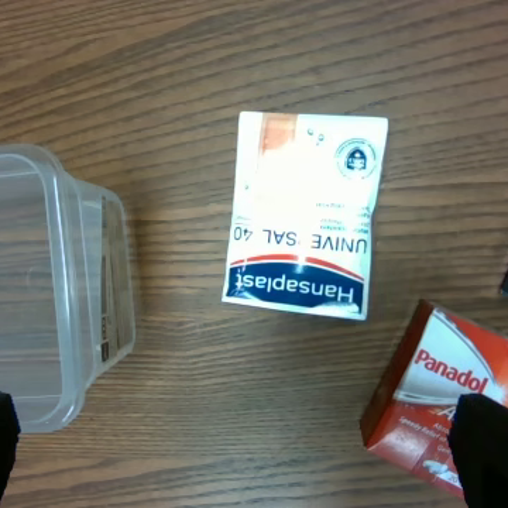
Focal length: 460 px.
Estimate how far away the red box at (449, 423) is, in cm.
24.3
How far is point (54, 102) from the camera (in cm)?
31.1
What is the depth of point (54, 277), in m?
0.205
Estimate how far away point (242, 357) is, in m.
0.291
